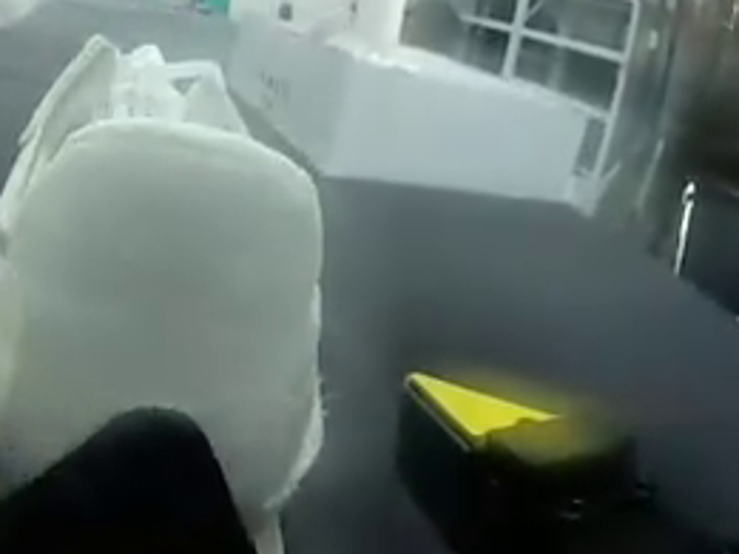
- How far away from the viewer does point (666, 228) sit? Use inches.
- I'd say 143.2 inches.
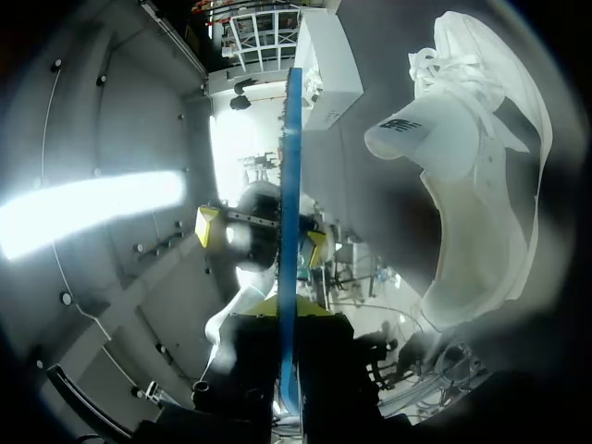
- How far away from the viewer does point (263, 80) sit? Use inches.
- I'd say 149.9 inches.
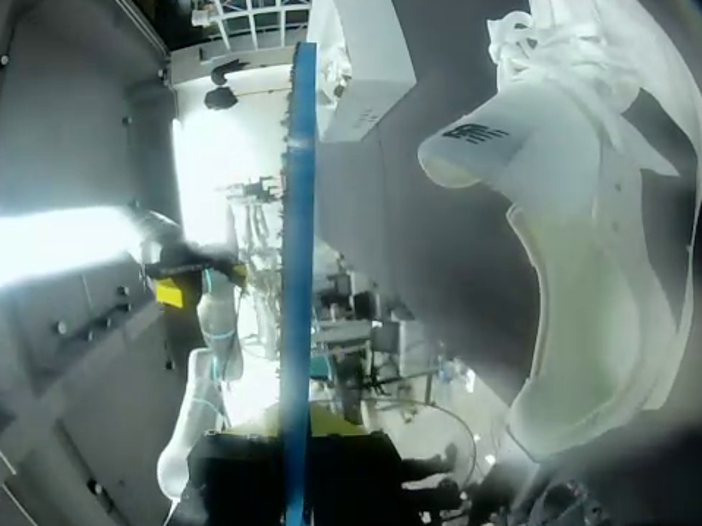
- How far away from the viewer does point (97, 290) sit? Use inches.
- I'd say 94.2 inches.
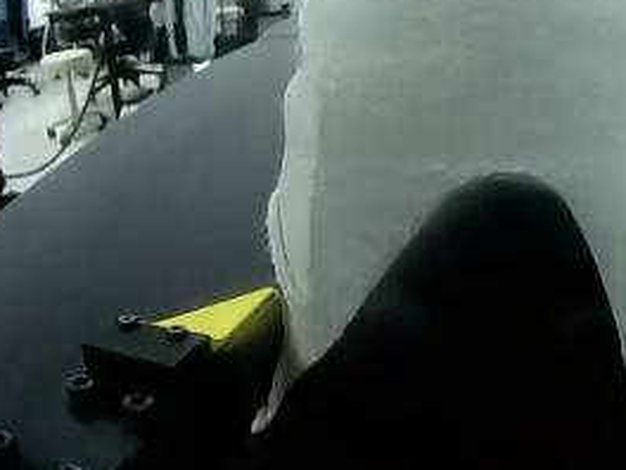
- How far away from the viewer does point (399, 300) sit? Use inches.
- I'd say 3.0 inches.
